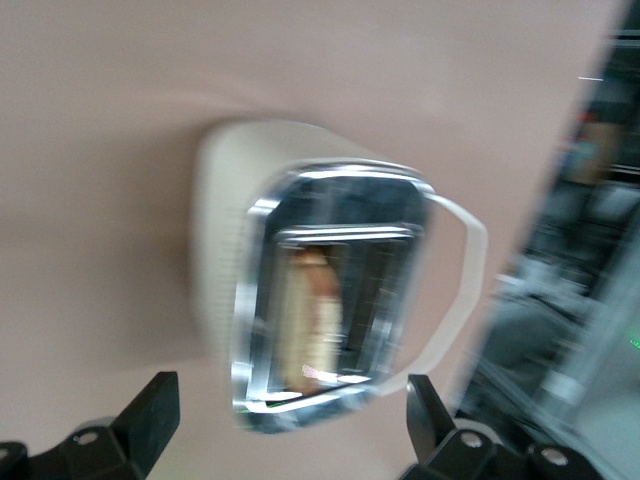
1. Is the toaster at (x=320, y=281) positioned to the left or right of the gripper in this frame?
right
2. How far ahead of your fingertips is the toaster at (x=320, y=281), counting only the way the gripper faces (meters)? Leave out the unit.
0.116
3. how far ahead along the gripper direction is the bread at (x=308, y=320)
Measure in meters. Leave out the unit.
0.124
